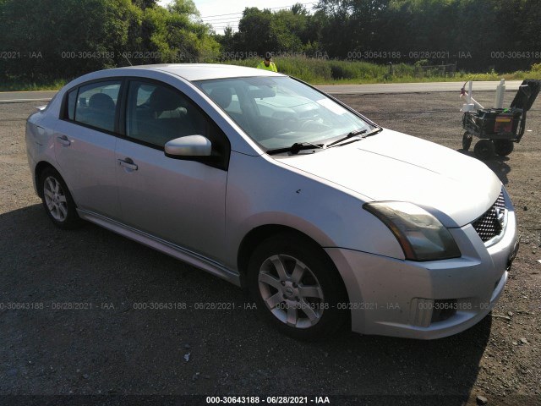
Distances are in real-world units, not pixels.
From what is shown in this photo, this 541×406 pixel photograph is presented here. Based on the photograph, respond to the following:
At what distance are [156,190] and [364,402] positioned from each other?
6.64ft

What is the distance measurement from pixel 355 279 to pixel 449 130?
8.48m

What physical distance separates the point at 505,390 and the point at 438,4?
2559 inches

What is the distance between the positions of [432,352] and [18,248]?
386 cm

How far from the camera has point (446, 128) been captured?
10.1m

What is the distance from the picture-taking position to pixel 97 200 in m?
3.92

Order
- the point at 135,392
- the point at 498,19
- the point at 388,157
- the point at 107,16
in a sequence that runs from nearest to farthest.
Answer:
the point at 135,392
the point at 388,157
the point at 107,16
the point at 498,19

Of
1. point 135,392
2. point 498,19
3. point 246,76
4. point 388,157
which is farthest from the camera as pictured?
point 498,19

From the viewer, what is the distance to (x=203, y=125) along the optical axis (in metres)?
3.08

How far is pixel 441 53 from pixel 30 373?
60.2 m

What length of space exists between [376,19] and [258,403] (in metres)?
66.8

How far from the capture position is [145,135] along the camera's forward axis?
344 centimetres

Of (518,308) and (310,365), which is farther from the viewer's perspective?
(518,308)

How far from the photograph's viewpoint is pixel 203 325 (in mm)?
3020

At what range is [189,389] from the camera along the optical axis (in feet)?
7.96

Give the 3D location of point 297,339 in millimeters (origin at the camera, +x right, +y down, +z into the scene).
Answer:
(175, 869, 2762)

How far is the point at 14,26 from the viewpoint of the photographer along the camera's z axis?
3209cm

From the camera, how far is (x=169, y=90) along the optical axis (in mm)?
3354

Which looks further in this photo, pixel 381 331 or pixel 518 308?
pixel 518 308

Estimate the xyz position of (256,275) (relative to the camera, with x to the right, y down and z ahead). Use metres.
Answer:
(-0.09, 0.47, 2.84)

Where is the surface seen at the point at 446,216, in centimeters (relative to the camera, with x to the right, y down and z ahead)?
(97, 7, 238)

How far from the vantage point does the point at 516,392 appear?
2346 mm

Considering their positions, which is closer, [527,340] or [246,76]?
[527,340]
